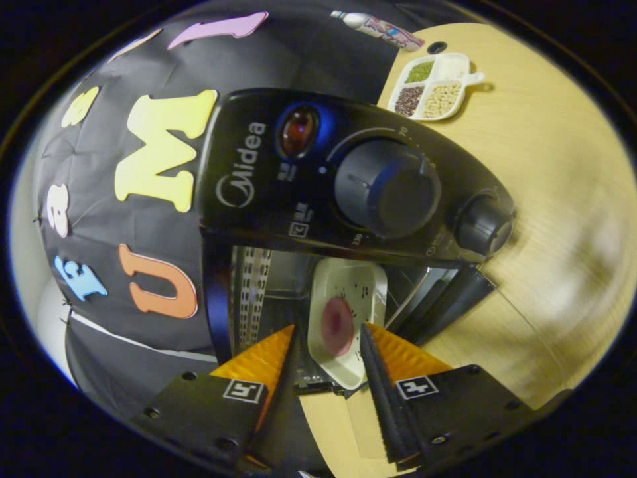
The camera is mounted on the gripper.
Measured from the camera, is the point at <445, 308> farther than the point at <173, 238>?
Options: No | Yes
No
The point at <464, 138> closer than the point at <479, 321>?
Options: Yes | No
No
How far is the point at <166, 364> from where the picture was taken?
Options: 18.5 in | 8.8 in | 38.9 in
18.5 in
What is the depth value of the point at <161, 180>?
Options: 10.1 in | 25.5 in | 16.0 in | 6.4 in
16.0 in
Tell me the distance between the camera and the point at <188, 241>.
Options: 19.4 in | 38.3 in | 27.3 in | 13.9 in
19.4 in
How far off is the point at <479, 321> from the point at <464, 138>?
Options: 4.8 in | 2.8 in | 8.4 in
8.4 in
